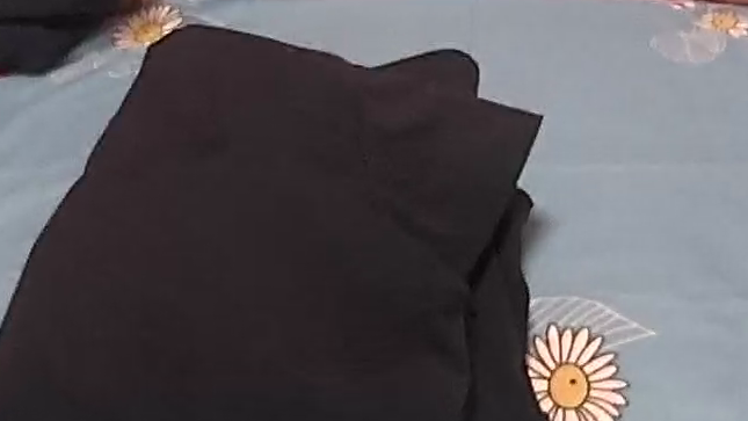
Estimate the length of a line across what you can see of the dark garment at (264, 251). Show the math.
Physical size ≈ 26.0 cm
Endpoints: (31, 251), (524, 251)
Size in pixels = 524 − 31 = 493 px
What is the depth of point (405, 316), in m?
0.280
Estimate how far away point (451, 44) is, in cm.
60.3
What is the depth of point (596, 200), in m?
0.410
